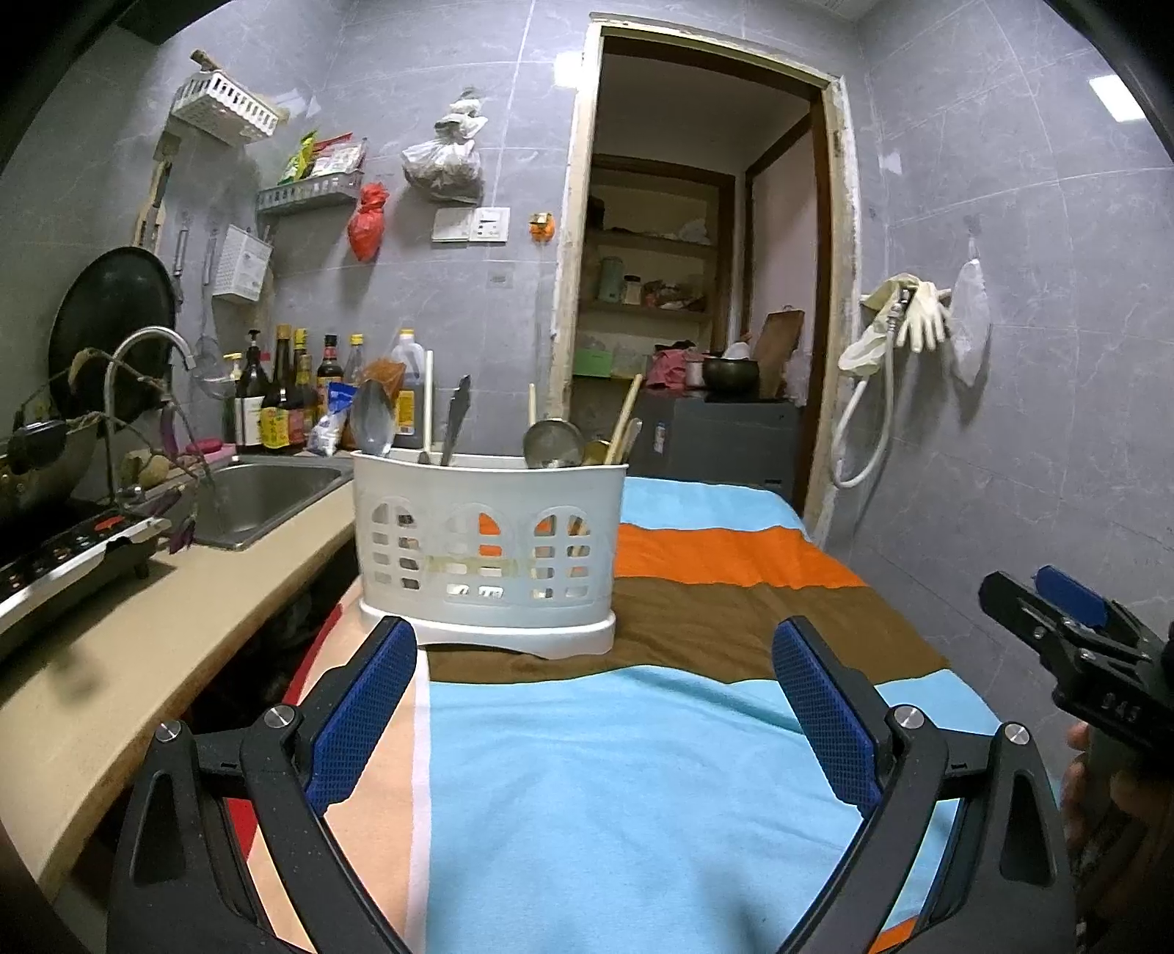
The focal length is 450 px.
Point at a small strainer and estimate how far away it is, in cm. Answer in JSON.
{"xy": [552, 442], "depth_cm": 30.7}
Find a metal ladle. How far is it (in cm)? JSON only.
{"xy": [370, 423], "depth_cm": 28.9}
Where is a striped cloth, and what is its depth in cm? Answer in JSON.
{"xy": [660, 771], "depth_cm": 18.8}
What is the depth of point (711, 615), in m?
0.354
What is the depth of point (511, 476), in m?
0.259
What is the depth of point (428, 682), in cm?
24.6
